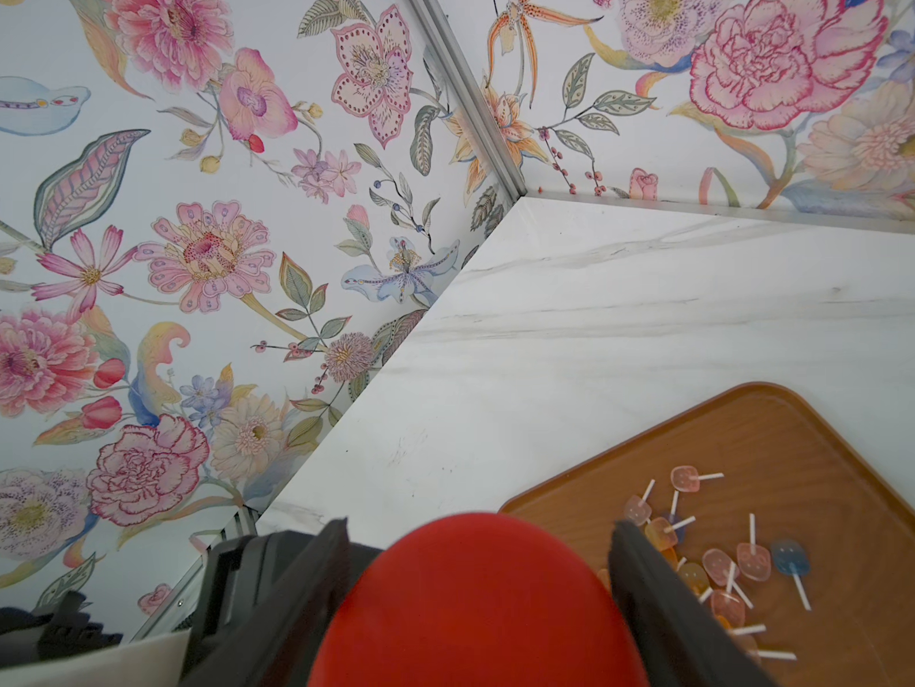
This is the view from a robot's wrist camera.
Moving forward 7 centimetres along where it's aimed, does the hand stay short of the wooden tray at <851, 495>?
yes
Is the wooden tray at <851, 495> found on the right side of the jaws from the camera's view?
yes
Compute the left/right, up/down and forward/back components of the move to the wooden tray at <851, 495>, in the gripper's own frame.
27.0 centimetres to the right, 14.0 centimetres down, 14.3 centimetres forward
